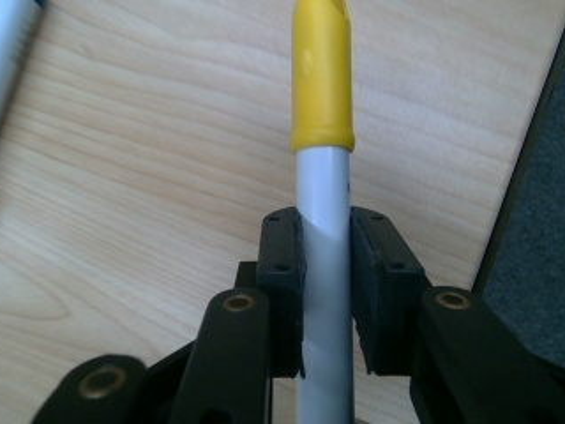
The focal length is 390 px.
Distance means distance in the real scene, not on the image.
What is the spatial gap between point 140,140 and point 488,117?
0.467ft

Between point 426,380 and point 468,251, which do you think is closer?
point 426,380

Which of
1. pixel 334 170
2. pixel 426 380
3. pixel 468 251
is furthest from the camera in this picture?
pixel 468 251

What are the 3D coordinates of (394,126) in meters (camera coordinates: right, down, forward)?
(0.046, -0.035, 0.155)

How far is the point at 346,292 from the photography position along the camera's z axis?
9.3 cm

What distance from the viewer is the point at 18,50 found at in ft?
0.513

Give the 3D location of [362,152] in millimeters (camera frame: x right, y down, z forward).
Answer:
(32, -24, 154)

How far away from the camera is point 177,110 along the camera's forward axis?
0.523 ft

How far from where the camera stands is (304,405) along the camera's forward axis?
9.2 cm

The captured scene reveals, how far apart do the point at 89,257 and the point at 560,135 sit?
956 millimetres

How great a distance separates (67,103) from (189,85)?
0.052 m

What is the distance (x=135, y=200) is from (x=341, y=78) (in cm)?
9.9

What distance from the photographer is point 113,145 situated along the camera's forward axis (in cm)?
15.9

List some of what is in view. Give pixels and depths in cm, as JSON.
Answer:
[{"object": "yellow-capped marker", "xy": [322, 80], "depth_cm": 9.6}]

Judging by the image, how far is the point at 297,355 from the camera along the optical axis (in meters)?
0.077

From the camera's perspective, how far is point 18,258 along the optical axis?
0.510 feet

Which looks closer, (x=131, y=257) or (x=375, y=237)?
(x=375, y=237)

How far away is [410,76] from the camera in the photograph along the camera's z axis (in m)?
0.157
